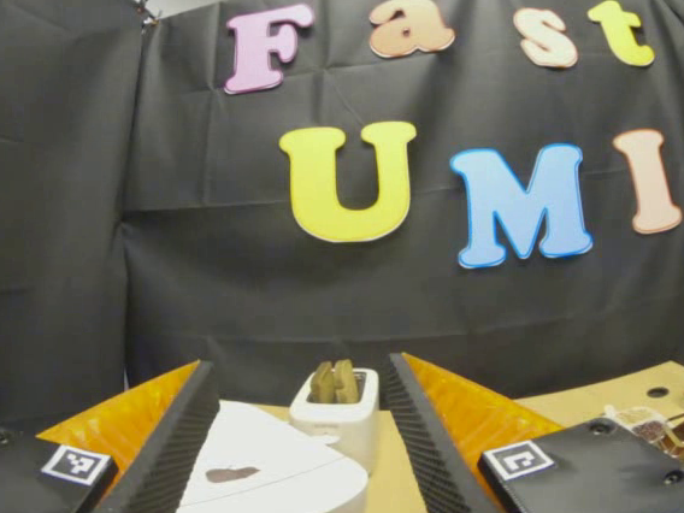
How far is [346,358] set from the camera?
0.972 m

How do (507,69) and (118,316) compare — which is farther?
(118,316)

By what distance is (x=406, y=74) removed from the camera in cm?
95.4

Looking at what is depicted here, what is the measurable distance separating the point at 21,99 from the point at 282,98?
76.6cm

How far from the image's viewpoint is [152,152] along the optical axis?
1.073 meters

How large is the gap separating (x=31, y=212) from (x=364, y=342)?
946 mm

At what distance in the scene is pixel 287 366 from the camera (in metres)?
0.987

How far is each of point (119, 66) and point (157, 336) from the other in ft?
3.439

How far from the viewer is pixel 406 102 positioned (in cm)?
95.2

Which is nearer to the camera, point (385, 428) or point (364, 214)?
point (385, 428)

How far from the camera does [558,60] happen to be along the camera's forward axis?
2.858 ft

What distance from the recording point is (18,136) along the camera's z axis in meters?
0.679

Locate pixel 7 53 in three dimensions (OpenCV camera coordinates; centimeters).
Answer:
(-86.7, -56.3, 57.2)

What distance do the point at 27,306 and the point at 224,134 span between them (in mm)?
797

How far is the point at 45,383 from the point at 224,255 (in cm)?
67.1

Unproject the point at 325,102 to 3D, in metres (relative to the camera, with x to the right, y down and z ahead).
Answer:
(-0.038, -0.485, 0.995)

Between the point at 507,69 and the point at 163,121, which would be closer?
the point at 507,69

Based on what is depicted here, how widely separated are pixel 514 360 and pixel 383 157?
27.49 inches

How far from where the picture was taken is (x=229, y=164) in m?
1.028

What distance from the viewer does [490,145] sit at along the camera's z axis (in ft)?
3.011

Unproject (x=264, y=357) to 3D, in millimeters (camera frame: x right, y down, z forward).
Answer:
(-200, 314, 994)
